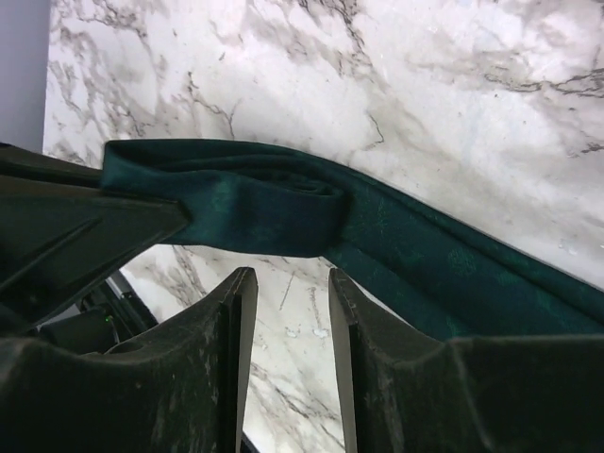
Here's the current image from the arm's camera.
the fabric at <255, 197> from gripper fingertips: 1.6 inches
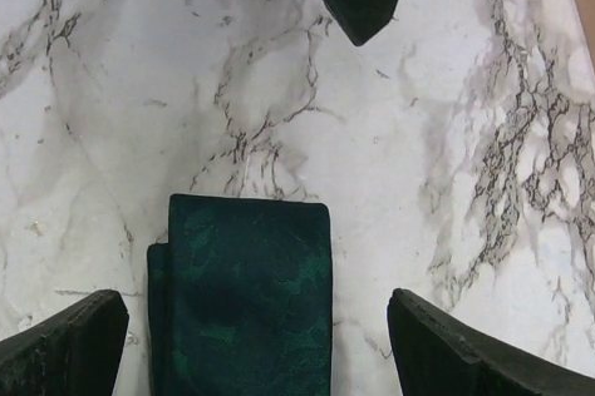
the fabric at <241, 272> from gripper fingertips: 0.4 inches
